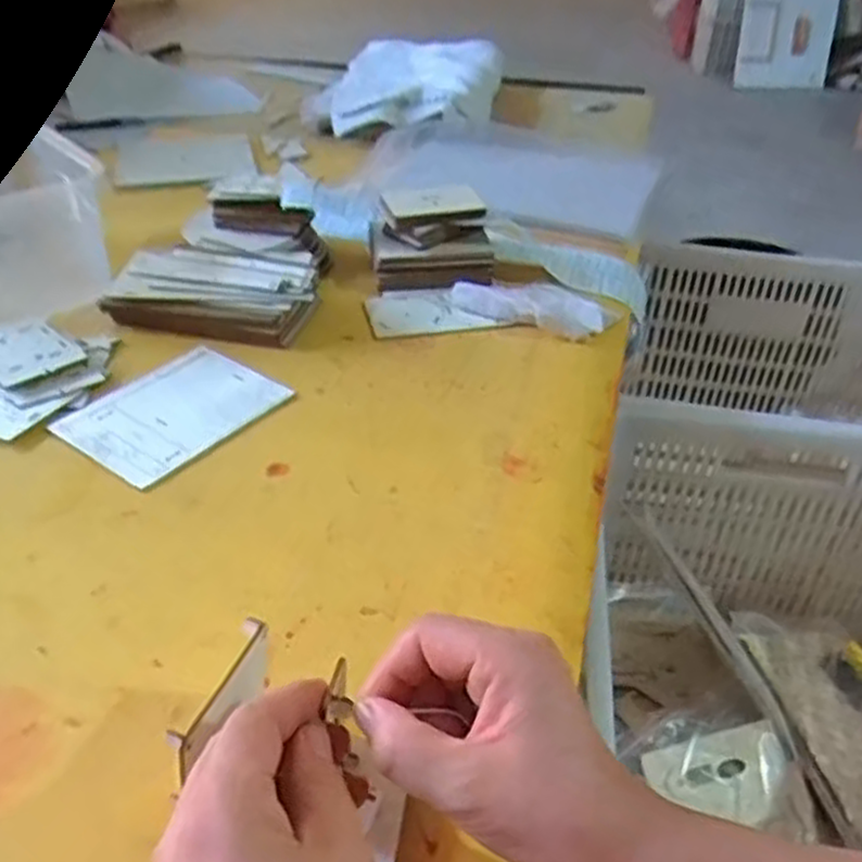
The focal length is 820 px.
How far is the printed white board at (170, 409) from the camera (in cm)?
65.9
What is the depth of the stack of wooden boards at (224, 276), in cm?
79.7
